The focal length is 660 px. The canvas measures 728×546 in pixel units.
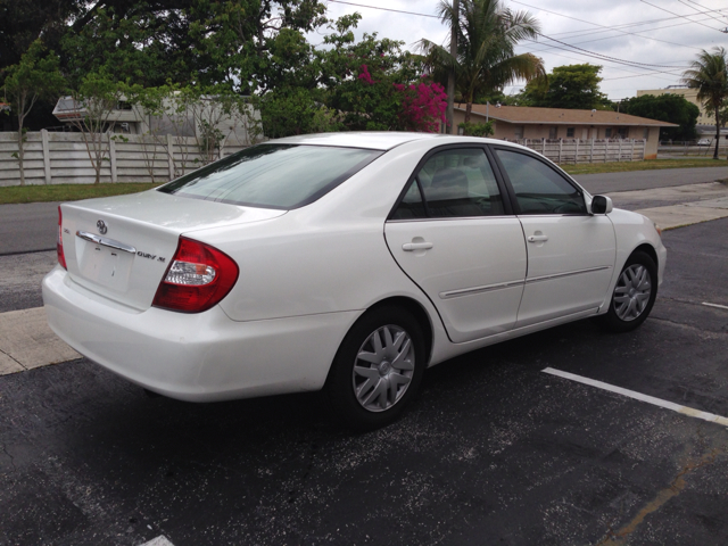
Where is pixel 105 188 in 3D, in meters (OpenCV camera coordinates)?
(-7.36, -2.41, 18.84)

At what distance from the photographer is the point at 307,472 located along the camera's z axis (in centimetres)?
313

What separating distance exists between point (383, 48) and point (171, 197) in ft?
74.4

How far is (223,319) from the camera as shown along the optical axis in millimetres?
2865

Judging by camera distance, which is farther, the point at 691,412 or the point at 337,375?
the point at 691,412

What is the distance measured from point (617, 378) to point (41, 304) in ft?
15.6

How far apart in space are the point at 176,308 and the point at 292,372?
610 mm

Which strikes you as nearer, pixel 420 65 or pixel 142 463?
pixel 142 463

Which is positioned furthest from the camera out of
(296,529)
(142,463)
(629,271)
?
(629,271)

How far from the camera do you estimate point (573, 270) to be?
15.2 ft

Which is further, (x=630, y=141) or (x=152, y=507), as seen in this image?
(x=630, y=141)

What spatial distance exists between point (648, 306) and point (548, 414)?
2.28 meters

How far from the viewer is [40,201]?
594 inches

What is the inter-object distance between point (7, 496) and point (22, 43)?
95.2 ft

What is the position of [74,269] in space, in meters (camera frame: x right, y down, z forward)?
(-1.54, -0.02, 3.53)

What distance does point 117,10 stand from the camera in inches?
1096

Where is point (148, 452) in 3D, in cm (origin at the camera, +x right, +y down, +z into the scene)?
(-107, 89, 328)

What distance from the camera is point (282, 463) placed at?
10.5ft

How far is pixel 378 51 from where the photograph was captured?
24.9m

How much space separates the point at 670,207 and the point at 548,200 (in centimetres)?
1273

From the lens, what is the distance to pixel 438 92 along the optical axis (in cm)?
2570

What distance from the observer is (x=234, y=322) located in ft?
9.47

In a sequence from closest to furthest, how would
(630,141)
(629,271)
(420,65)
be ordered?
(629,271)
(420,65)
(630,141)
